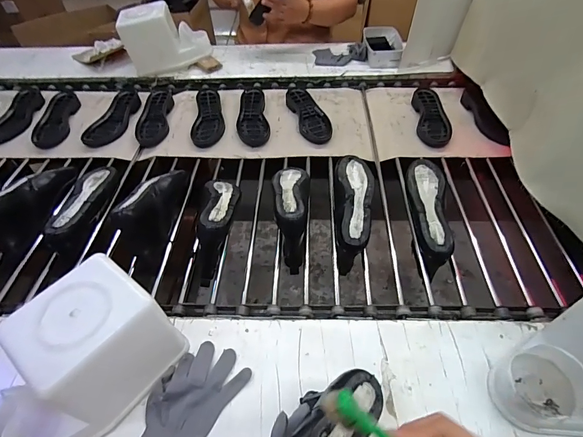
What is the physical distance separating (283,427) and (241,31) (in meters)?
1.470

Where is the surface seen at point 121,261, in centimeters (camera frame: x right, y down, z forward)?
(-34.9, 8.8, 71.4)

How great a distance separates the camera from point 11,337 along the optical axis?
1.345 feet

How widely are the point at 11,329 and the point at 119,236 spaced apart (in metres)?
0.338

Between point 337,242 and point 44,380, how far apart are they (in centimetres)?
51.6

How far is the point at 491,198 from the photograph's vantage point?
81.8cm

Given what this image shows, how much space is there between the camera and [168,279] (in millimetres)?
666

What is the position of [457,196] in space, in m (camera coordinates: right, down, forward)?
(0.392, -0.052, 0.821)

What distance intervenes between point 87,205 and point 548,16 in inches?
41.35

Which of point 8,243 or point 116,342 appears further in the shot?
point 8,243

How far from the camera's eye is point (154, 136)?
0.983 metres

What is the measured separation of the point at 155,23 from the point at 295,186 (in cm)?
75.2

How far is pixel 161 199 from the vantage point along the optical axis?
28.93 inches

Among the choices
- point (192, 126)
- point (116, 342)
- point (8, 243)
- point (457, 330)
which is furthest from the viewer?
point (192, 126)

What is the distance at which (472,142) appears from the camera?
3.059 feet

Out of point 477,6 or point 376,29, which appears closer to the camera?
point 477,6

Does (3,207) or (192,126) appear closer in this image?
(3,207)

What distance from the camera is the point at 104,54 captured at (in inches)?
47.73

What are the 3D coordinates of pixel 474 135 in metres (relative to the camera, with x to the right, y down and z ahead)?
(0.500, -0.227, 0.949)

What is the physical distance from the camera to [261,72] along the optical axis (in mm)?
1165

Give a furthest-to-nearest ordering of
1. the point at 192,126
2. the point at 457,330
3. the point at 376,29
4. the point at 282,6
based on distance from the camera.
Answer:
1. the point at 376,29
2. the point at 282,6
3. the point at 192,126
4. the point at 457,330

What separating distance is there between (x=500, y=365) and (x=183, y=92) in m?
1.112

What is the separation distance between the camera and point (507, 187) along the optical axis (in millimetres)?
860
